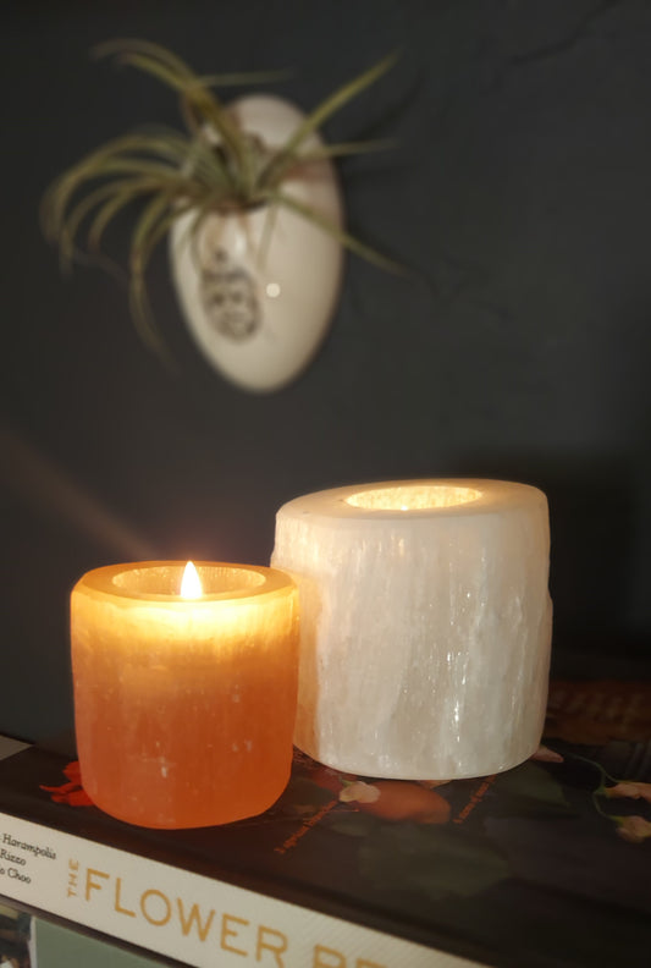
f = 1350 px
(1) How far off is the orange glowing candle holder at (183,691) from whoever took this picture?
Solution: Roughly 16.0 inches.
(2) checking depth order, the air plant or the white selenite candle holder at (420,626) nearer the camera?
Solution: I'd say the white selenite candle holder.
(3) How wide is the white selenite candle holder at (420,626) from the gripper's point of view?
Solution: About 3.8 inches, judging by the image.
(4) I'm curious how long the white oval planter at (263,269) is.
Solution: About 5.1 inches.
